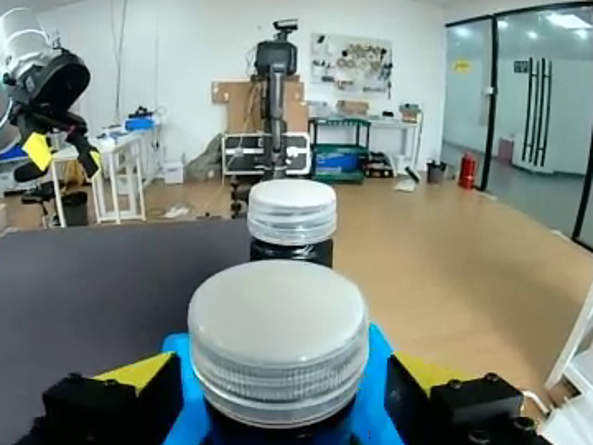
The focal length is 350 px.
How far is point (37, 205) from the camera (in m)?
3.031
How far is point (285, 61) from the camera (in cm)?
226.2
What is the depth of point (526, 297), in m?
1.740
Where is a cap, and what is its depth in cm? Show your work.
Position in the image: (279, 327)
Edge pixels: (191, 343), (368, 343)
Span in pixels = 368 - 191 = 177 px
Physical span ≈ 4.0 cm
Distance = focal length × physical span / span in pixels = 350 × 4.0 / 177 = 7.9 cm
